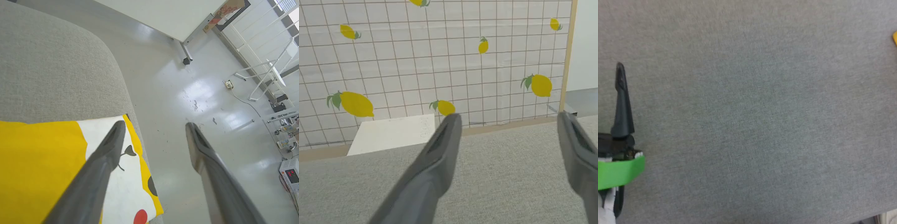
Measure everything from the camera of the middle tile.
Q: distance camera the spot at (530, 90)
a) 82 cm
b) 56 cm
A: a
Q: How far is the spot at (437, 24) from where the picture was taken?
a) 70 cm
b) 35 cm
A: a
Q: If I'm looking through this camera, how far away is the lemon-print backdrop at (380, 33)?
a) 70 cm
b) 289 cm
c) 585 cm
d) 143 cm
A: a
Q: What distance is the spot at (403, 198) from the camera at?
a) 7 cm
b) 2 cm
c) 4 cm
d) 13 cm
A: a
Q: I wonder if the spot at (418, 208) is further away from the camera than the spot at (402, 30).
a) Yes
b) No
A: b
